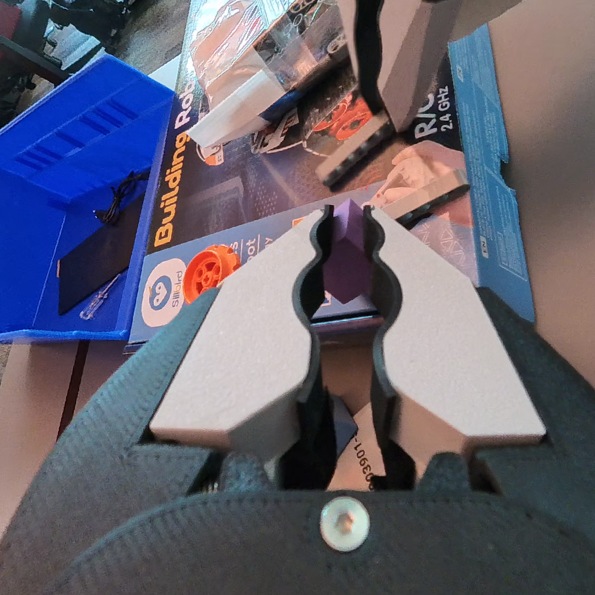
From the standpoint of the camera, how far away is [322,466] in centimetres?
21.4

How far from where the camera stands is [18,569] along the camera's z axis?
5.8cm

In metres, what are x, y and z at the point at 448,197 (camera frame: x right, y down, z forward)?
(0.061, -0.041, 0.144)

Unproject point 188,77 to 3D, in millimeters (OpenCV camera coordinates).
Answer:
(-85, -178, 307)

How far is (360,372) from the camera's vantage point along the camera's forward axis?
224 mm

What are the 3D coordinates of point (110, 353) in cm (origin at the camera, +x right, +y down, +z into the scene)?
(-16.4, 4.6, 38.9)

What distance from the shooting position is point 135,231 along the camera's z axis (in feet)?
1.337

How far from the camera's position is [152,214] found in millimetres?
290

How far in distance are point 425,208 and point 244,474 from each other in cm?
12.3

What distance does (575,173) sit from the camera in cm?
16.9

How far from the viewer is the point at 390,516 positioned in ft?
0.172

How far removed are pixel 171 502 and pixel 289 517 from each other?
0.018m

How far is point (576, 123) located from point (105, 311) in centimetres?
40.7

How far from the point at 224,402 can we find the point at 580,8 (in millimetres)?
266

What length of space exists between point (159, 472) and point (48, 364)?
0.461 meters

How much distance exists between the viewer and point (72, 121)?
0.379 meters

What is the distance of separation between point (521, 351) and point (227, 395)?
0.187 ft

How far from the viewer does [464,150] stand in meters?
0.149
